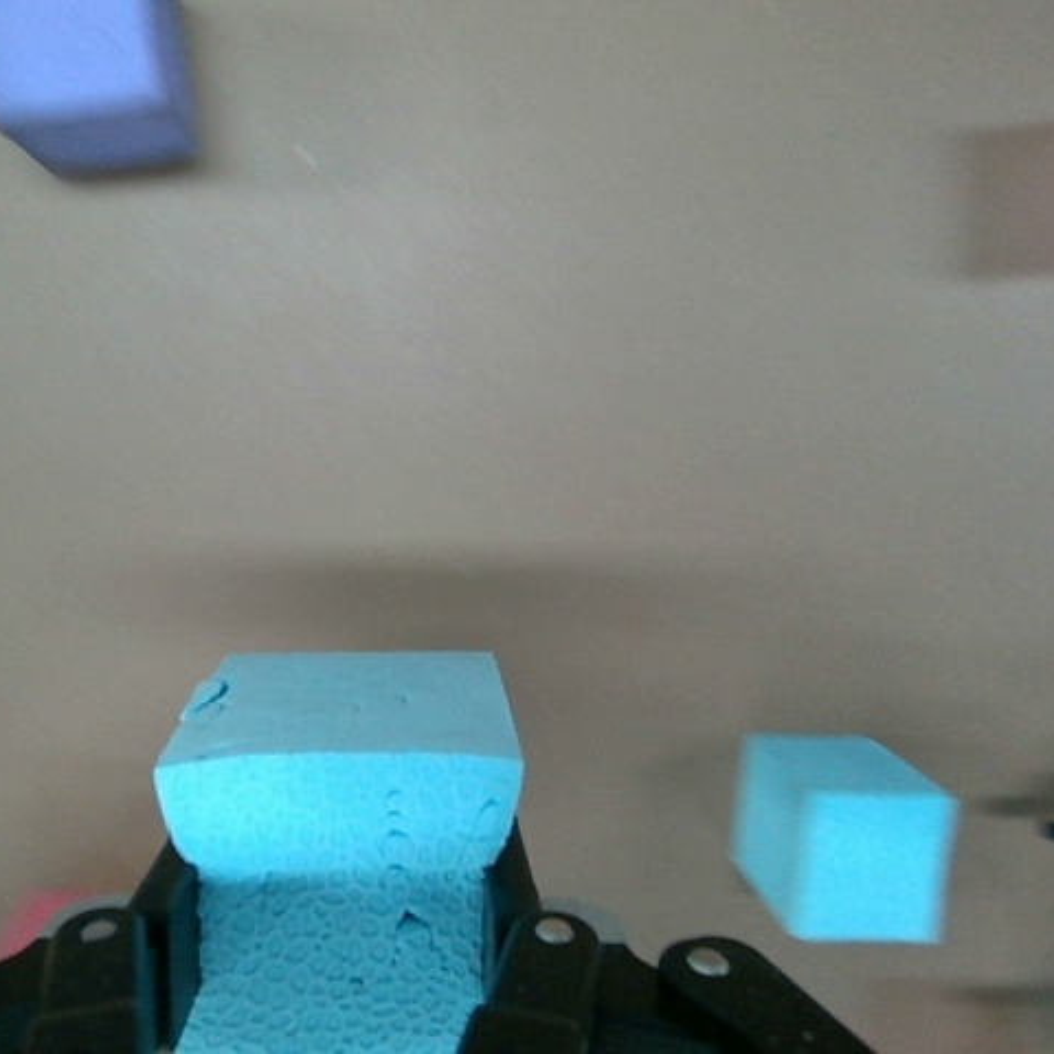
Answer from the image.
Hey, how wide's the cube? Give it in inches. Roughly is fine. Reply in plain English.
roughly 4 inches
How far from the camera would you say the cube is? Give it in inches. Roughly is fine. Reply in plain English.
Estimated at 13 inches.
